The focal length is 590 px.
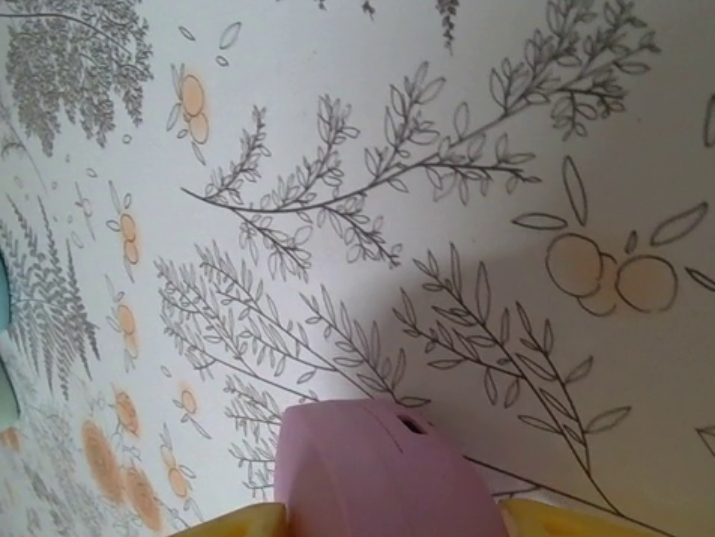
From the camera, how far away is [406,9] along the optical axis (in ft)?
0.320

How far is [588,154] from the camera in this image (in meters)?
0.080

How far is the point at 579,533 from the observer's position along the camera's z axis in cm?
7.4

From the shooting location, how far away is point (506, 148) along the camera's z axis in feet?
0.292

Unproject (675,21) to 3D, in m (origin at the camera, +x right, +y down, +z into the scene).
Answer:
(0.038, -0.029, 0.069)

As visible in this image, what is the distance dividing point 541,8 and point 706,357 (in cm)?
5.2

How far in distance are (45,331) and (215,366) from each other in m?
0.158

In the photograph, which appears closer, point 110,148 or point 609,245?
point 609,245

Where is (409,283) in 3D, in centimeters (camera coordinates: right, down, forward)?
(1.0, 0.3, 10.9)

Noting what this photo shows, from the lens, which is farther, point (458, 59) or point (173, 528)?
point (173, 528)

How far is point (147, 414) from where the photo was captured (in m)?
0.216

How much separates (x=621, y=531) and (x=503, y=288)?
0.129 ft

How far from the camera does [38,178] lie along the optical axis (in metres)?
0.244

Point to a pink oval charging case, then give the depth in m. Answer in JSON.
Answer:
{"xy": [397, 531], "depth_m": 0.078}

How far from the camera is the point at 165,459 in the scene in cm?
21.3

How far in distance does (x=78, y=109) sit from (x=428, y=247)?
0.490 feet

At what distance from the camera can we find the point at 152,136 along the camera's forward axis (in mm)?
168
